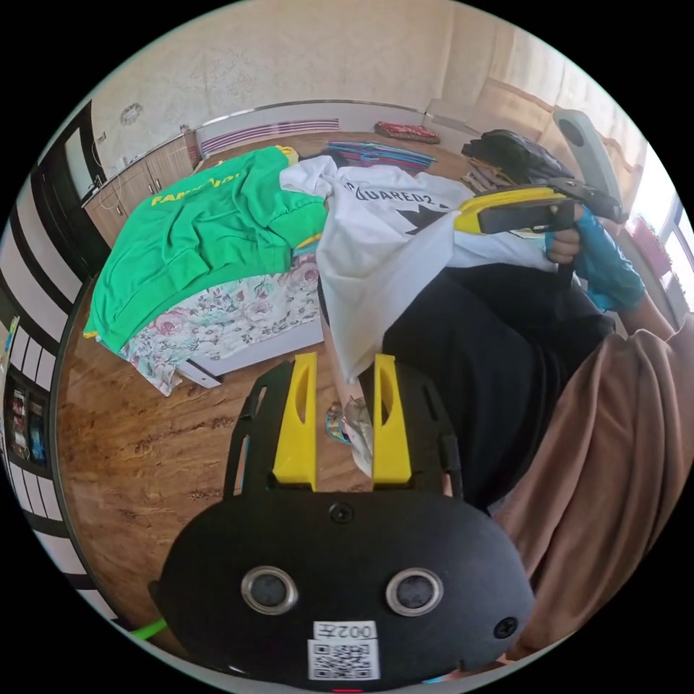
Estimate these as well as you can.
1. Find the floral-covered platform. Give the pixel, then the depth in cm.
238,317, 55.8 cm
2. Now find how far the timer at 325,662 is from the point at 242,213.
I can't spot any timer.
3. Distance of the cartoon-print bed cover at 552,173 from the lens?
This image doesn't seem to have a cartoon-print bed cover in it.
